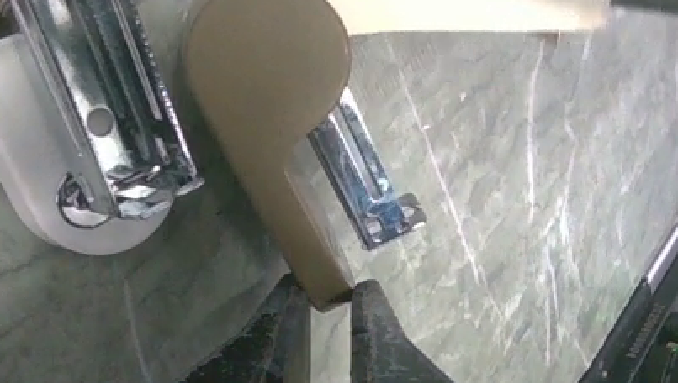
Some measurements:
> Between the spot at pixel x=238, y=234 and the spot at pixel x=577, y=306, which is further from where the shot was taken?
the spot at pixel x=577, y=306
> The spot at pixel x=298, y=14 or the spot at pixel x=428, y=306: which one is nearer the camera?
the spot at pixel x=298, y=14
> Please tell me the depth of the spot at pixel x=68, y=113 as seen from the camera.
103 mm
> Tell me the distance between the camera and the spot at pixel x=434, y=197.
195 mm
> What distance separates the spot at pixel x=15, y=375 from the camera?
118 mm
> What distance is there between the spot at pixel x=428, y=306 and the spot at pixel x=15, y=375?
110 mm
